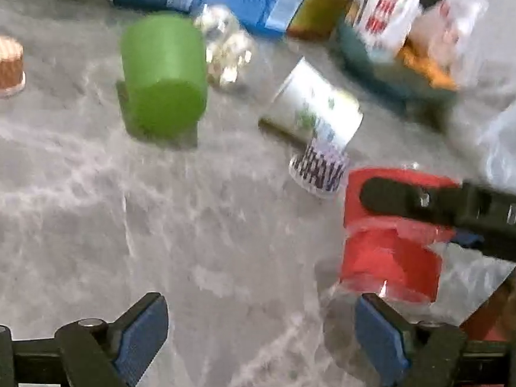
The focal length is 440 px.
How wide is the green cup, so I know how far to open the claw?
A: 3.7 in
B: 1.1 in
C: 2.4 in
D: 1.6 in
C
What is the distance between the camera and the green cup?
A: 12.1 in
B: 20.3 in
A
